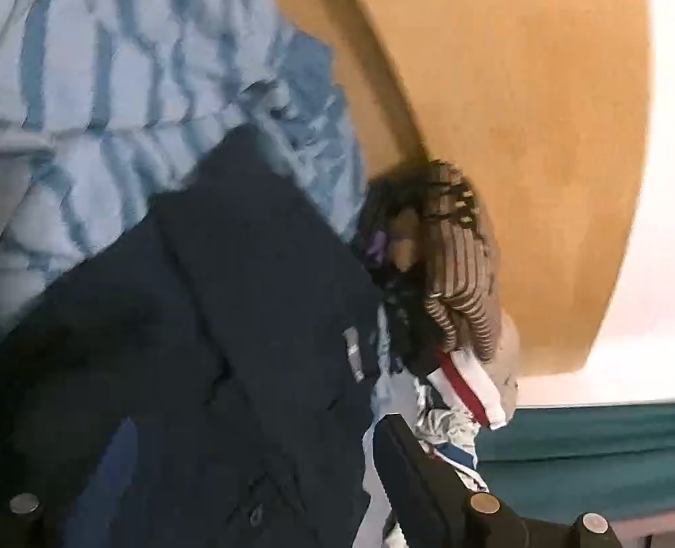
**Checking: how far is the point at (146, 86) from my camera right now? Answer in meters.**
0.207 m

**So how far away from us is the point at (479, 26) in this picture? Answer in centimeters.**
37.1 cm

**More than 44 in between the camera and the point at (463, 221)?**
No

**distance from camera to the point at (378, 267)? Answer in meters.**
0.535 m

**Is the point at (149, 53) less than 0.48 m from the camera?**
Yes

